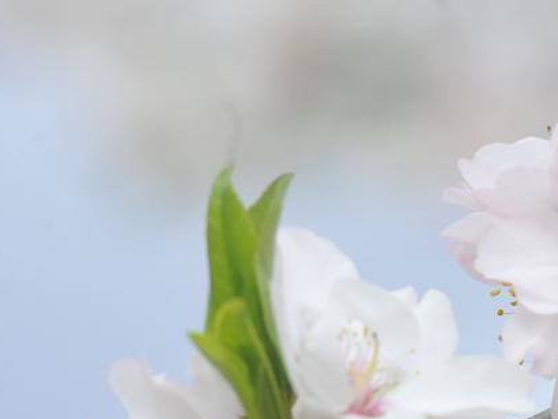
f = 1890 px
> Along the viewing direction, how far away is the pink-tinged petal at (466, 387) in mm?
~224 millimeters.
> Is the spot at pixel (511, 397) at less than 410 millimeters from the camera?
Yes.
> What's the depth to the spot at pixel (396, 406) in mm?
~221 millimeters.
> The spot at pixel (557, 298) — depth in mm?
~240 millimeters.
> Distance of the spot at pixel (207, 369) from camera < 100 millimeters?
No.
